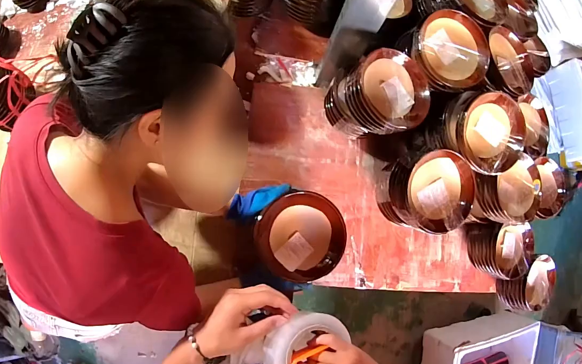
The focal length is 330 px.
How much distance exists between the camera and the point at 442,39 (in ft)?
1.922

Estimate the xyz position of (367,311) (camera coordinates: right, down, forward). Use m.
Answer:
(0.397, 0.651, 1.555)

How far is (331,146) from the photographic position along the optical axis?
84.3cm

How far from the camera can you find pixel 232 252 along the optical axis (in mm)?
760

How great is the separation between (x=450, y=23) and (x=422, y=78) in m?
0.146

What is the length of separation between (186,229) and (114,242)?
0.488 metres

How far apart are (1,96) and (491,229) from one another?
1333 mm

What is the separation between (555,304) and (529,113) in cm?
208.9

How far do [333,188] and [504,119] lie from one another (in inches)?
17.69

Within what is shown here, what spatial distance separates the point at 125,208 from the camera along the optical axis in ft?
1.220

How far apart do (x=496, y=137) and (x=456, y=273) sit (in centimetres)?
45.4

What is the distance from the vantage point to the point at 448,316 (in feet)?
5.189

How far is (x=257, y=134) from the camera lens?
0.827 metres

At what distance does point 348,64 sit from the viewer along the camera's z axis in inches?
28.84

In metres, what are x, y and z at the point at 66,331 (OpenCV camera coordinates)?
(-0.509, 0.329, 0.560)

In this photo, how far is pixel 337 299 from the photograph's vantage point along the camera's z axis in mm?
1504

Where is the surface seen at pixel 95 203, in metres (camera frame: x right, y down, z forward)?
(-0.223, 0.021, 0.329)

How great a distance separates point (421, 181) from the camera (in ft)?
2.068
